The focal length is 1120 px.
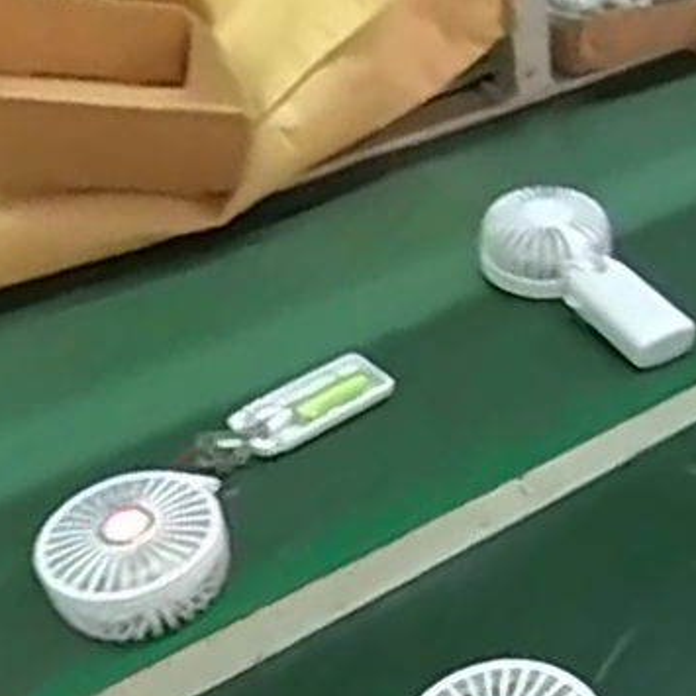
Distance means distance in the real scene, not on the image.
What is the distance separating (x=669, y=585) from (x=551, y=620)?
5.9cm

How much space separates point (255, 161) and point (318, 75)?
0.270ft

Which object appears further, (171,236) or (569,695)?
(171,236)

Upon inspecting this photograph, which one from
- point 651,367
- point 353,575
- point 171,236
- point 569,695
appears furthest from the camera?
point 171,236

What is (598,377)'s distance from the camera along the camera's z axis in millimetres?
693

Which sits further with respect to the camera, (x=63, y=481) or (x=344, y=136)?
(x=344, y=136)

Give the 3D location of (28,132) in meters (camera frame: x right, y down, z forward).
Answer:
(-0.211, -0.142, 0.795)

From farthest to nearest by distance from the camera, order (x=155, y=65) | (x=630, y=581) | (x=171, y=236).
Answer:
(x=155, y=65)
(x=171, y=236)
(x=630, y=581)

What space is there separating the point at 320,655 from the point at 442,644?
2.28 inches

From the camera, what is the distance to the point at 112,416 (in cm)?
81.1

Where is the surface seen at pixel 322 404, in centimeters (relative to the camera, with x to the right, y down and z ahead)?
(-1.4, 3.5, 67.3)

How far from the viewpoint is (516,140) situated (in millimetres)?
957

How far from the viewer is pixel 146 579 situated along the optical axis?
53.7cm

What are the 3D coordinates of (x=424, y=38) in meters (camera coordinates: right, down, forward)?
(0.064, -0.248, 0.919)

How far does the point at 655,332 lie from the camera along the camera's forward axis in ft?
2.211

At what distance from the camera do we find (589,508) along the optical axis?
20.94 inches

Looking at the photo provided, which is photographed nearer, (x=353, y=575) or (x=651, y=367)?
(x=353, y=575)

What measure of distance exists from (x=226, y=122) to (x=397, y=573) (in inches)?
15.67

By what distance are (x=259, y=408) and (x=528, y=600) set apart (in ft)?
0.752

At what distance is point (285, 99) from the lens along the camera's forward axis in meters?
0.876

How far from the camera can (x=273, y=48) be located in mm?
928

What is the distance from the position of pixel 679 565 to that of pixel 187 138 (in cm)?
47.1

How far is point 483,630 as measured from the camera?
0.507 m
